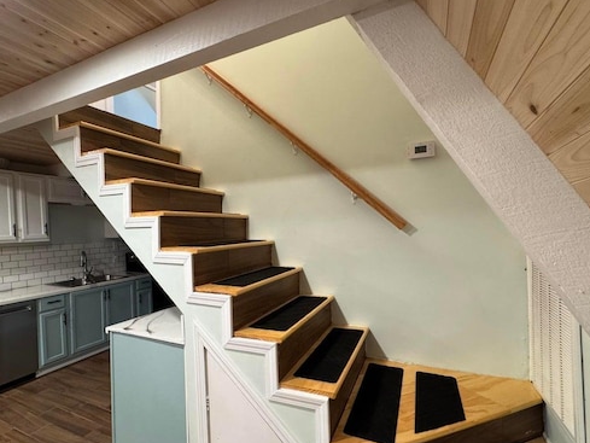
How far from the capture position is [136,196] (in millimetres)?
1737

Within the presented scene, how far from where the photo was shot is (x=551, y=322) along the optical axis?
1647 mm

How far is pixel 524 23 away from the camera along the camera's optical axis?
1.91 feet

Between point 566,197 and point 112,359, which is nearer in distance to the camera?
point 566,197

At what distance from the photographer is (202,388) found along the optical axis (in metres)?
1.51

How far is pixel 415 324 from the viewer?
83.7 inches

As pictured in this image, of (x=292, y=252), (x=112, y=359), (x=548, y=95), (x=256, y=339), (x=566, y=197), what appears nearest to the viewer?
(x=548, y=95)

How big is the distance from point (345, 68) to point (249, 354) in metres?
2.00

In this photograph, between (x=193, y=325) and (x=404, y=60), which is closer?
(x=404, y=60)

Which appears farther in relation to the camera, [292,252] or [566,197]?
[292,252]

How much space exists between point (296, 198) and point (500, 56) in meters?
1.75

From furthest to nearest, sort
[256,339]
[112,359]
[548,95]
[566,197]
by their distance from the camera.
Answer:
[112,359], [256,339], [566,197], [548,95]

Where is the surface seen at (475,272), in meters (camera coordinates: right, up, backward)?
(1.10, -0.32, -2.04)

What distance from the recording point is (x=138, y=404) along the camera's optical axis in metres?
1.70

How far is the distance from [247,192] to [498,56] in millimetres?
2016

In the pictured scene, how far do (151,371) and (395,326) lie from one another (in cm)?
159

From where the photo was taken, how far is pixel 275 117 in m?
2.48

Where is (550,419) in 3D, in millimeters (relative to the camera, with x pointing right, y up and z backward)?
(1266, -1002, -1666)

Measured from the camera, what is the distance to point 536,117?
2.36ft

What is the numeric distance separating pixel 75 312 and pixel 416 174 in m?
3.63

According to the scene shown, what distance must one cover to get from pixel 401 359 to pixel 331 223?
104cm

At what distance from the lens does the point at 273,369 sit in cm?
133

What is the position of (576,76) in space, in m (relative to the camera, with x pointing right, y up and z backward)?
(0.41, 0.21, -0.53)
